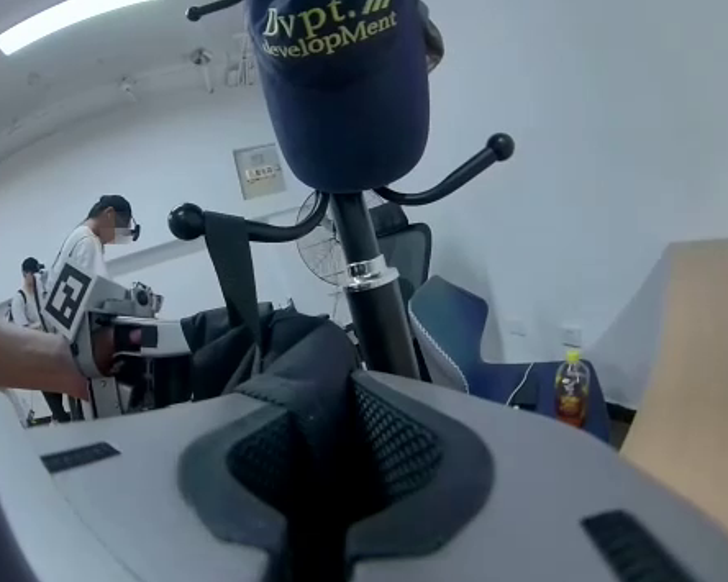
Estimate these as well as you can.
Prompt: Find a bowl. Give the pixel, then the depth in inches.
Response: not in view

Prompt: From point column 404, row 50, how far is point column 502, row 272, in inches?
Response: 46.0 inches

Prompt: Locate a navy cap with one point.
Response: column 330, row 38

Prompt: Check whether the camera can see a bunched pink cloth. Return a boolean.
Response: false

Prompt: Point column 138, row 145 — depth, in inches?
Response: 62.0 inches

